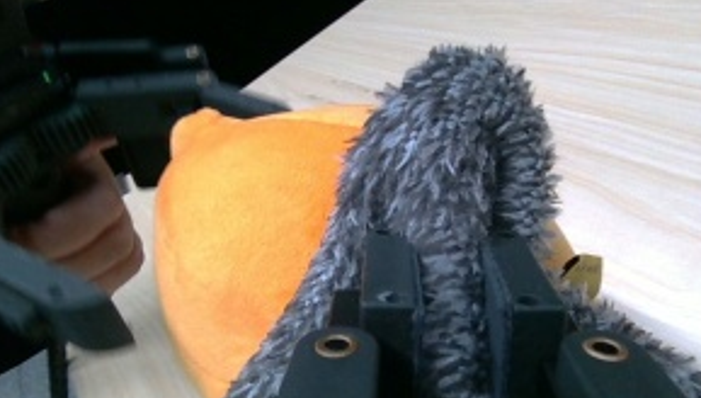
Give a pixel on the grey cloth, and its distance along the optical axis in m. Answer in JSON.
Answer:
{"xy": [445, 175], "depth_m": 0.093}

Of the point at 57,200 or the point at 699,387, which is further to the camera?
the point at 57,200

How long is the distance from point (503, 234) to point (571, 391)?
0.118ft

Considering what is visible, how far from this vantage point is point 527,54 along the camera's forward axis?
36.8cm

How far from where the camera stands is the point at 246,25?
2.208ft

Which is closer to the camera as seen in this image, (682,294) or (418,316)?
(418,316)

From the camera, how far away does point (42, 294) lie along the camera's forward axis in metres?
0.130

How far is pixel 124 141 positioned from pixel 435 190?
0.151 m

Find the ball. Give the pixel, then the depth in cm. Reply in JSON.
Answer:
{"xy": [238, 248], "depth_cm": 14.7}

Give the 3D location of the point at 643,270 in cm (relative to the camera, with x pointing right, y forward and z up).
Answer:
(12.1, 20.8, -2.9)

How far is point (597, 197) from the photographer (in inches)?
9.69

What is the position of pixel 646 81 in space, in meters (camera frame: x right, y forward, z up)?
(0.170, 0.294, 0.068)

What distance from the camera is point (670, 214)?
8.72 inches

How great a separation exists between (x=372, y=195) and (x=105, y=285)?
176mm

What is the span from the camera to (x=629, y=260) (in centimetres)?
21.4

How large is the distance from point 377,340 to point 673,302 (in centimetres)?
17.1

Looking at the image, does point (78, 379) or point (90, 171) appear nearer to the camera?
point (90, 171)

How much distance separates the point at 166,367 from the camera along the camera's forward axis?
0.290 m

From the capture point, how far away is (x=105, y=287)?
0.231 metres
